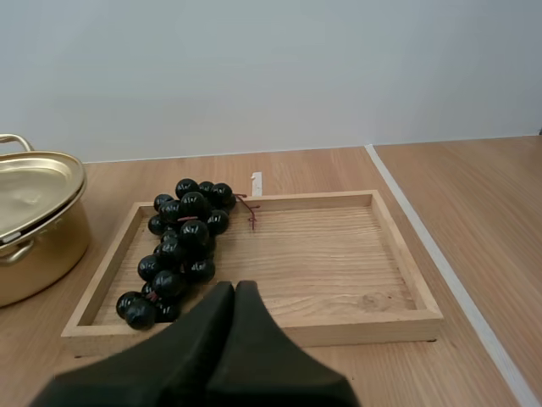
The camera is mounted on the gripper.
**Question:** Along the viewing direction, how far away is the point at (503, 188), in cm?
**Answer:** about 38.0 centimetres

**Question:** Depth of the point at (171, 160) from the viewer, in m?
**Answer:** about 0.481 metres

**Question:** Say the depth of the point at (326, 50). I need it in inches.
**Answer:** about 16.0 inches

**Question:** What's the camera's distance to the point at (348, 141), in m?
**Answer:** about 0.482 metres

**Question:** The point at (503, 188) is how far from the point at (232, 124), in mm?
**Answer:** about 349 millimetres

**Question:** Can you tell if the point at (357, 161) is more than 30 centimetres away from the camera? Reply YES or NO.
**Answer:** YES

